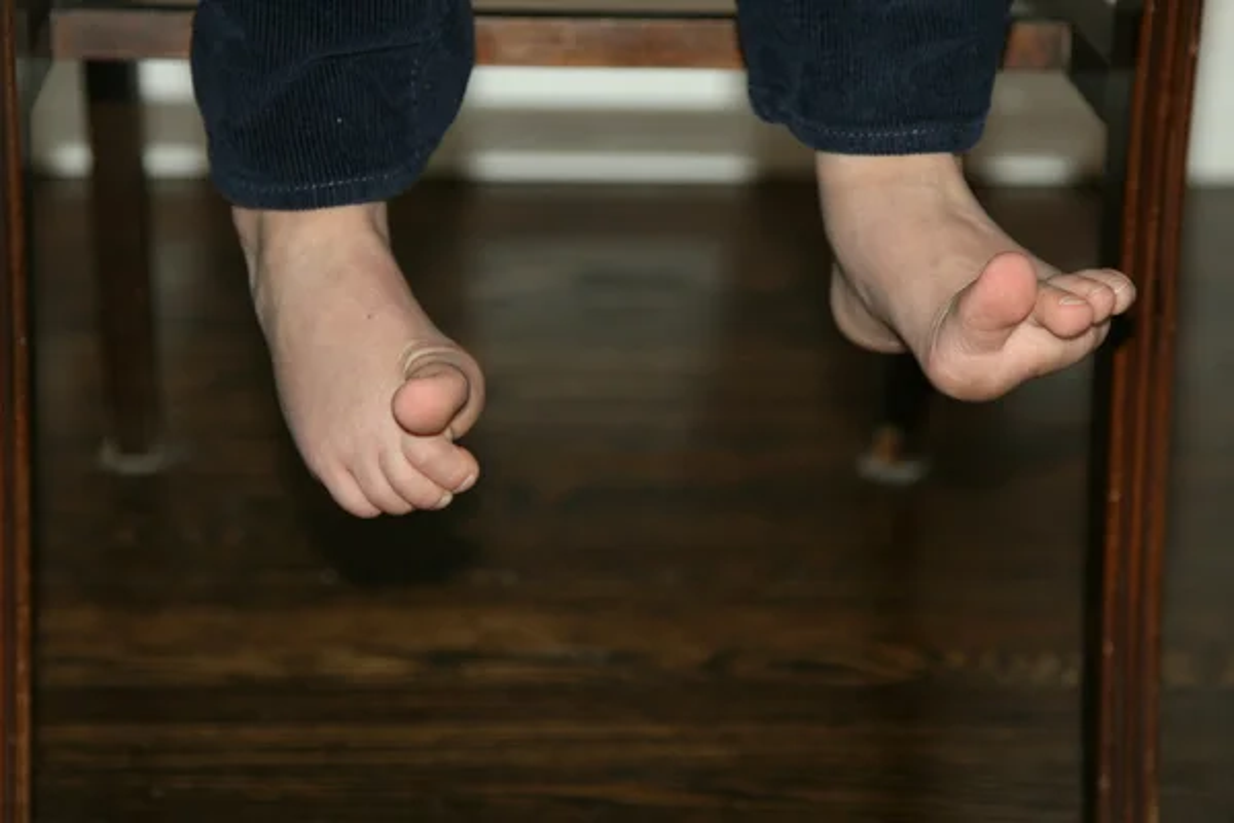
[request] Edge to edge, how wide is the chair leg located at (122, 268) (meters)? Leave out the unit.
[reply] 0.04
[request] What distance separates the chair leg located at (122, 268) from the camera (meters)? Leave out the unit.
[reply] 2.63
